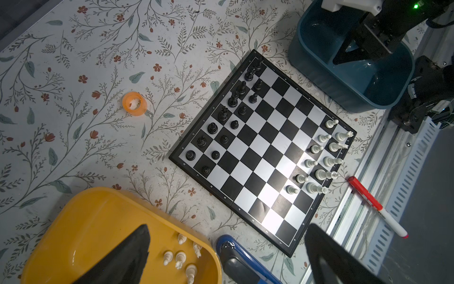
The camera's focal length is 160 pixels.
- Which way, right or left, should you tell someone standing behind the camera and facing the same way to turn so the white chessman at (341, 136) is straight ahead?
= right
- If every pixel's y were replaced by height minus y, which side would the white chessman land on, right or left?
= right
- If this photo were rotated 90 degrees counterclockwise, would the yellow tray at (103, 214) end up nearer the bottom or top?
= bottom
